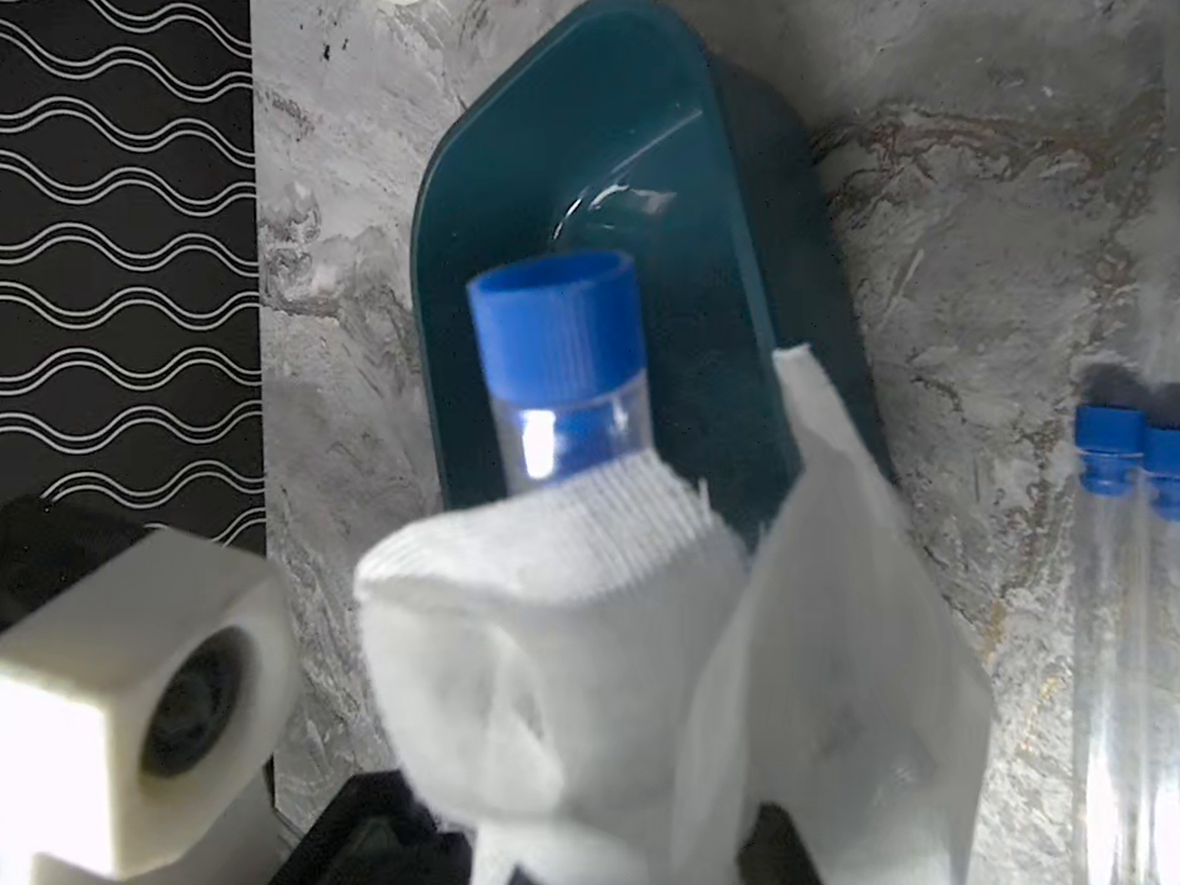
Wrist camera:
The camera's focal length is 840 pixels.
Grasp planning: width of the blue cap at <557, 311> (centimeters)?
About 2.1cm
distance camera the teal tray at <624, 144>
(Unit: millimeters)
About 322mm
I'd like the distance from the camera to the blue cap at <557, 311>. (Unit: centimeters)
About 10.0cm
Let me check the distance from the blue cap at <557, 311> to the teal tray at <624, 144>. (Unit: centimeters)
About 23.5cm
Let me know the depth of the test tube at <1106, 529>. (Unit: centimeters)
About 21.5cm
